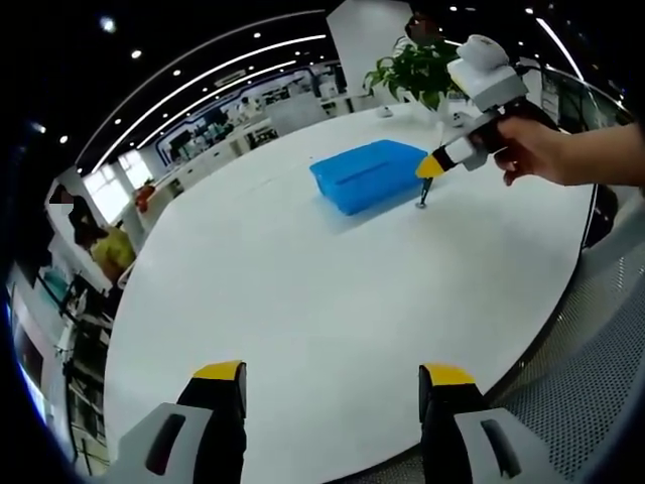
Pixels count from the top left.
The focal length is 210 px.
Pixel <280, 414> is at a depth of 14.3 cm.
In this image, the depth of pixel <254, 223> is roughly 36.3 cm.
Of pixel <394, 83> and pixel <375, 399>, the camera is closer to pixel <375, 399>.
